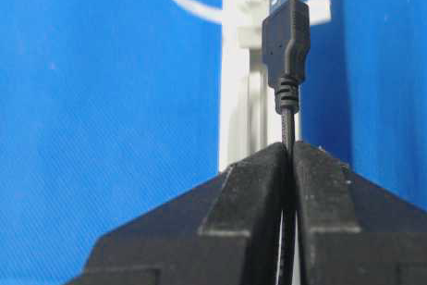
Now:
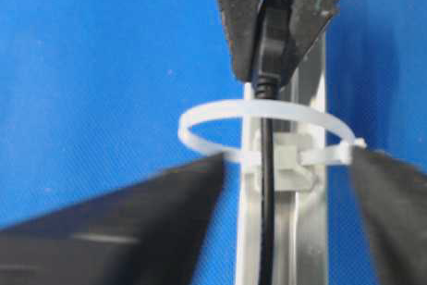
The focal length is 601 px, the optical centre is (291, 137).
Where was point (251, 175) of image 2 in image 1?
[233, 35]
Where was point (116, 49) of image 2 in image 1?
out of view
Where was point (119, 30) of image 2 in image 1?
out of view
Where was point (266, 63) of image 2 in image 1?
moved
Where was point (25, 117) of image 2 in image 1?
[32, 7]
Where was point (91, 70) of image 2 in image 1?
out of view
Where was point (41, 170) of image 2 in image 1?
[48, 51]
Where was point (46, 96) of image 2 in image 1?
out of view
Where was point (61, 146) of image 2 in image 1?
[65, 31]
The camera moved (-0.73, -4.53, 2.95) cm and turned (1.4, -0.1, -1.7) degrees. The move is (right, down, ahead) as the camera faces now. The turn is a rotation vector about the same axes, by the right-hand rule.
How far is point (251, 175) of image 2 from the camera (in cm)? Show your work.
Match in image 1: (233, 35)
Lens distortion: small
With the camera's turn undone = (233, 35) rotated by (-1.4, 0.1, 1.7) degrees = (237, 48)
Parallax in y = 48 − 175 = -127 px
Pixels from centre = 48 − 137 = -89 px
Depth = (focal length × move down − pixels from centre × move ahead) / parallax = (601 × (-4.53) − (-89) × 2.95) / (-127) = (-2722.53 − (-262.55)) / (-127) = -2459.98 / (-127) = 19.4 cm
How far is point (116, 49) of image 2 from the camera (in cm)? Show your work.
Match in image 1: out of view, so can't triangulate
Depth ≈ 24.7 cm
